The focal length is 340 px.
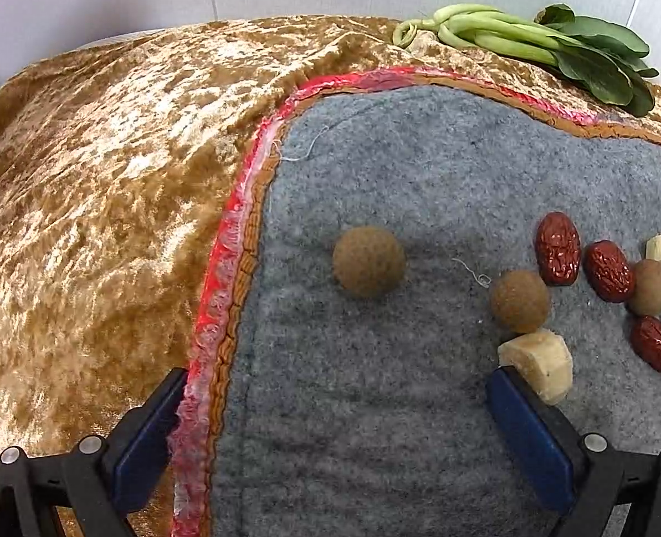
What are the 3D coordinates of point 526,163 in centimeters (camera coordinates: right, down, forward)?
(8.9, -4.8, 13.2)

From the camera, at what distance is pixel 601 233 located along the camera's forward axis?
11.7 cm

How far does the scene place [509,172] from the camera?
0.425 ft

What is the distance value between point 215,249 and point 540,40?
273mm

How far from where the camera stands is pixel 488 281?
0.11 metres

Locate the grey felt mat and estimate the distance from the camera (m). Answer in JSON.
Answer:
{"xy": [414, 462], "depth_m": 0.082}

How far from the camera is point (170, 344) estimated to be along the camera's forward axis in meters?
0.10

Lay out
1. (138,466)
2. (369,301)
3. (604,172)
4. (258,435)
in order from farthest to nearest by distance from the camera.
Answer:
(604,172) → (369,301) → (258,435) → (138,466)

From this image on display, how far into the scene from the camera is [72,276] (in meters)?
0.11

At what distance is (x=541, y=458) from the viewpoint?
62 mm

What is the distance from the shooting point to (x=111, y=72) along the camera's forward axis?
193 millimetres

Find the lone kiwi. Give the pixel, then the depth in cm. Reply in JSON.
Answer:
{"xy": [369, 262], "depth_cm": 10.0}

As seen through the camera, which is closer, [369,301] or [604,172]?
[369,301]

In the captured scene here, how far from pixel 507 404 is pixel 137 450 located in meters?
0.10

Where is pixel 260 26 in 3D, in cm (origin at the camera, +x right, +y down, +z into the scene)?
(-5.8, -19.5, 22.1)

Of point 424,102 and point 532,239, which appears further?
point 424,102

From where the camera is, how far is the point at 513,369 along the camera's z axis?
90 mm

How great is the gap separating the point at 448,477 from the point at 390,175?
107 millimetres

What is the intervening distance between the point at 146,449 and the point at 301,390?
48 millimetres
